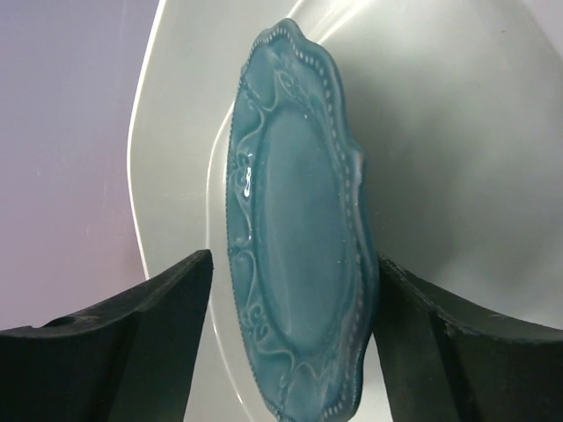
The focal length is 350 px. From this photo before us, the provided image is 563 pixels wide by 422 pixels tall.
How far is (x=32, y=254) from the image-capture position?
1.200 feet

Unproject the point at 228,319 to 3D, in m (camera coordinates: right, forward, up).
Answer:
(-0.048, 0.275, -0.082)

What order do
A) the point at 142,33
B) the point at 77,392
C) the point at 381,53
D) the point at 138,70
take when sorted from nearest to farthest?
the point at 77,392
the point at 381,53
the point at 142,33
the point at 138,70

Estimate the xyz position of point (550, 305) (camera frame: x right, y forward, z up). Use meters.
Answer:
(0.095, 0.124, -0.032)

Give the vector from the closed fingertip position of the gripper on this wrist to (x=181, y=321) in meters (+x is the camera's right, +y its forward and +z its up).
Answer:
(-0.033, -0.038, -0.016)

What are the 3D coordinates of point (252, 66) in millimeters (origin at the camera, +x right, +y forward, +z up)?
(-18, 174, 76)

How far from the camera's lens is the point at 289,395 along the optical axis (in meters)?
0.16

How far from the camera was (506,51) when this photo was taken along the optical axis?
12.3 centimetres

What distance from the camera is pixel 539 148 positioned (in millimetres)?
121

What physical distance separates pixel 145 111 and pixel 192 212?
0.291 feet

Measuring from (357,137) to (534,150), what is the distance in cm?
8.2

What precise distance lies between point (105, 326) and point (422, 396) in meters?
0.07

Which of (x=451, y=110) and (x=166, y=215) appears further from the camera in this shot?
(x=166, y=215)

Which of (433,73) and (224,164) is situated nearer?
(433,73)

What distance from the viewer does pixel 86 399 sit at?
0.06 m

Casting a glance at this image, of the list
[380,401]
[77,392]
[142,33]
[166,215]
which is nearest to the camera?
[77,392]

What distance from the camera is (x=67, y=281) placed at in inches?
17.03

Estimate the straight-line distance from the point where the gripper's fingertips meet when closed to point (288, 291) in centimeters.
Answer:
2.7

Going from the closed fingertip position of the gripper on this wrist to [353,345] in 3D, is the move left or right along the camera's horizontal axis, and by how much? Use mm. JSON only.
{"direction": "right", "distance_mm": 23}

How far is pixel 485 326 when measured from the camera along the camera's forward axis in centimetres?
6.7

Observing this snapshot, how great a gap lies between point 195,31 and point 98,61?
8.9cm

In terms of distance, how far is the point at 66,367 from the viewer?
56mm

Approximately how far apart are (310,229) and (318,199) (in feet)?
0.05

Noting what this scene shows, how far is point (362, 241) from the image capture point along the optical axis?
10.9 cm

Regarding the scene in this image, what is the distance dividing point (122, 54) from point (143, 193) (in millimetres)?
101

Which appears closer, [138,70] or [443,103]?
[443,103]

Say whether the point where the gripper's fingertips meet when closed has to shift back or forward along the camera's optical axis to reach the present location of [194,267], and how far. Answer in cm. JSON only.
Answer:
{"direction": "back", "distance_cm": 2.3}
